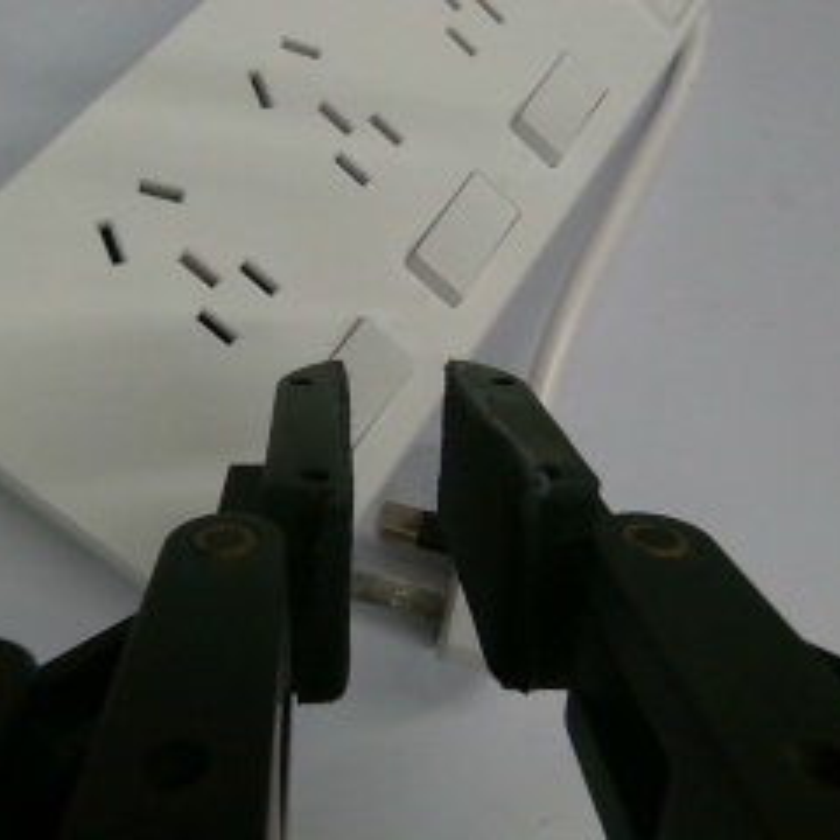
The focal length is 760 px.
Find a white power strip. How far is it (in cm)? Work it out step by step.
Location: (299, 204)
Edges: (135, 69), (479, 345)
Size in the image = sqrt((479 - 135)**2 + (345 - 69)**2) = 441 px
Actual size ~ 8.4 cm
Depth = focal length * actual size / size in the image = 760 * 8.4 / 441 = 14.5 cm
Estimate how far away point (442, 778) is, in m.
0.16
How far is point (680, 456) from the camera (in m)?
0.20
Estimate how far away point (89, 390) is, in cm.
12.7
